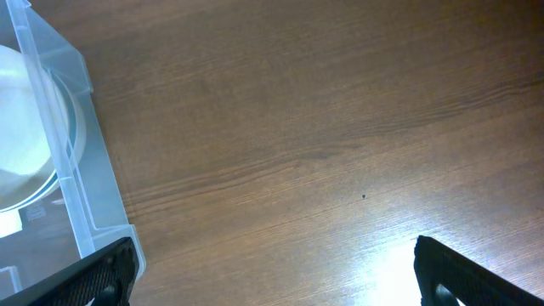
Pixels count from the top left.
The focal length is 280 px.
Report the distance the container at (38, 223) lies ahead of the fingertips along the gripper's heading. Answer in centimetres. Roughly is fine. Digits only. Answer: 24
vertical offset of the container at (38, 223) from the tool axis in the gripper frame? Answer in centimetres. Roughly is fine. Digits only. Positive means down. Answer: 18
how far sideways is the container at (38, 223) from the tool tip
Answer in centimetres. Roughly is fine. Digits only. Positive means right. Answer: -33
